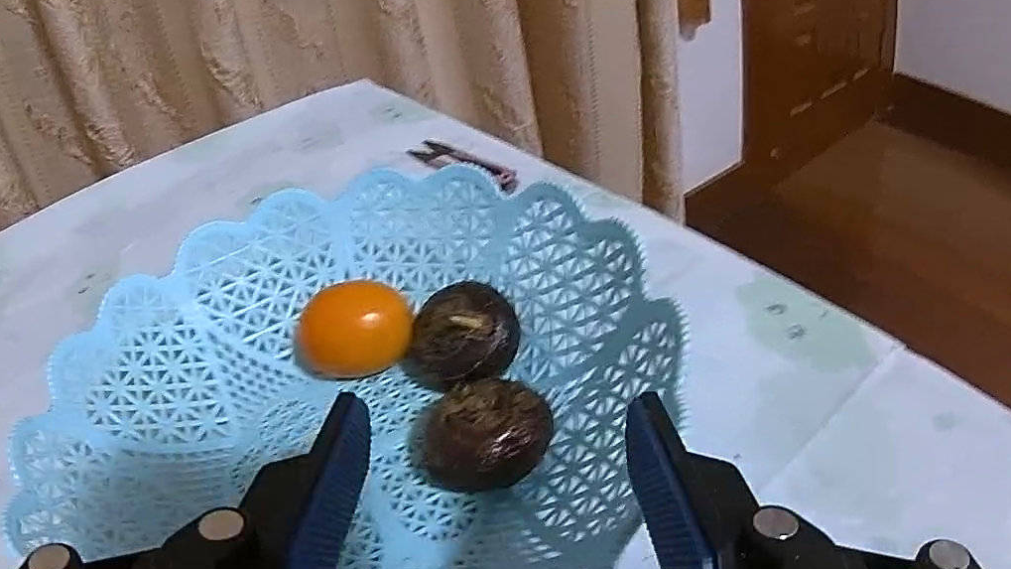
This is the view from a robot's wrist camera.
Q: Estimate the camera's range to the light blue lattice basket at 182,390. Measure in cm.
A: Roughly 21.5 cm from the viewpoint.
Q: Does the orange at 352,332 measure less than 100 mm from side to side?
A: Yep
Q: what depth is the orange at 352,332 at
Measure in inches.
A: Looks like 8.3 in.
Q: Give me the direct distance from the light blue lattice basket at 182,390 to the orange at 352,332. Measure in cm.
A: That's roughly 7.8 cm.
